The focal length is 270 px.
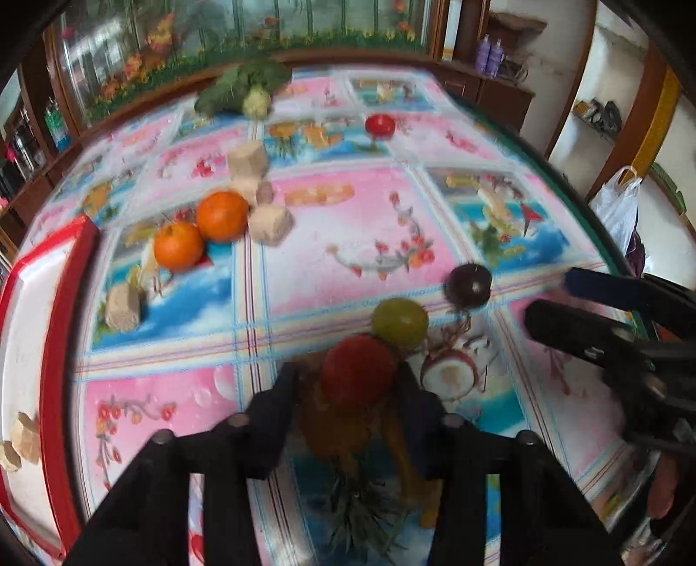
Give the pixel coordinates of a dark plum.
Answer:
[469, 284]

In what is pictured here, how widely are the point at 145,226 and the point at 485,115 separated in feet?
1.624

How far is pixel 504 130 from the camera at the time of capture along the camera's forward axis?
29.3 centimetres

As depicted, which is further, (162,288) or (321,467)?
(162,288)

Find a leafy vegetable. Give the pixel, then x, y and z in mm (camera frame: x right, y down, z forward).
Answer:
(244, 87), at (-127, -270, 243)

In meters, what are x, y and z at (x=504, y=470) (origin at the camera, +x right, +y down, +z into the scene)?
(0.051, 0.054, 0.060)

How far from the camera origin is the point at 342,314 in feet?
0.465

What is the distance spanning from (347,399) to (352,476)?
0.129 ft

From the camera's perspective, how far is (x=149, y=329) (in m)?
0.132

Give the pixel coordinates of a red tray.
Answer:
(65, 261)

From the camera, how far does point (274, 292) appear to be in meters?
0.147

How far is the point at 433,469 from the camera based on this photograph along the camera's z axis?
64 millimetres

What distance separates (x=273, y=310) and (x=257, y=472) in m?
0.090

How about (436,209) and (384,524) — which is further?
(436,209)

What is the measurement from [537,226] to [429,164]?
11.6 centimetres

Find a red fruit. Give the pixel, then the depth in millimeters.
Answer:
[359, 370], 101 millimeters

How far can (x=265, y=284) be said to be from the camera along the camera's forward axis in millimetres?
150

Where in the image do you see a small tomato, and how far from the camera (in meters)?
(379, 125), 0.228 meters

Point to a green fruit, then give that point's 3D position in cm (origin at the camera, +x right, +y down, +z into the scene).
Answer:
(400, 321), at (2.6, 1.0, 11.9)

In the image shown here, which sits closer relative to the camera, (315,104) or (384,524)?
(384,524)

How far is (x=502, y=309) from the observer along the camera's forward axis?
145 mm

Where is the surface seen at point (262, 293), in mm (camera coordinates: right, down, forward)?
(-46, -4, 147)

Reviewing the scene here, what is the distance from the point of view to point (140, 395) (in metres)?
0.111
